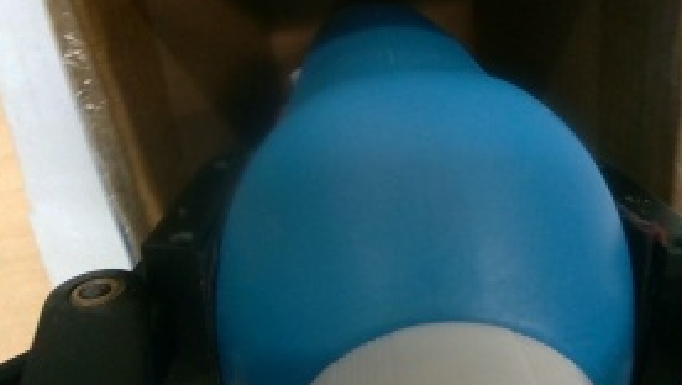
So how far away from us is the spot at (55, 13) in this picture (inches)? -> roughly 3.2 in
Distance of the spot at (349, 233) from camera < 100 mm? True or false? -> true
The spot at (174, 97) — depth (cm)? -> roughly 11.5 cm
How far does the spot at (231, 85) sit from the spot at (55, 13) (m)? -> roughly 0.082 m
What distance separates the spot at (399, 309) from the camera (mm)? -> roughly 63 mm
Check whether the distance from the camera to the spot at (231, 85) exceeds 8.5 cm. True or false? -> true
